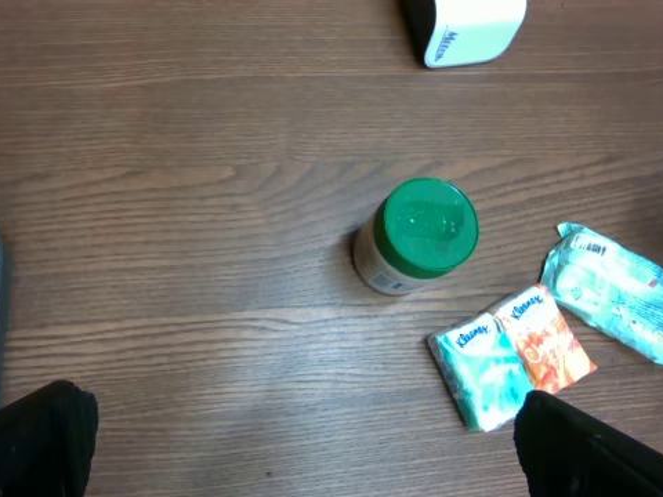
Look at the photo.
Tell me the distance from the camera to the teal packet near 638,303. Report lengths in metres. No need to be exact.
Seen from the camera, the teal packet near 638,303 lies at a depth of 0.36 m.
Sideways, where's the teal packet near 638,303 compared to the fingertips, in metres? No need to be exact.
Laterally, the teal packet near 638,303 lies away from the gripper tips by 0.27 m to the right.
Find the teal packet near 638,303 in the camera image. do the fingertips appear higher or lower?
In the camera image, the fingertips appear lower than the teal packet near 638,303.
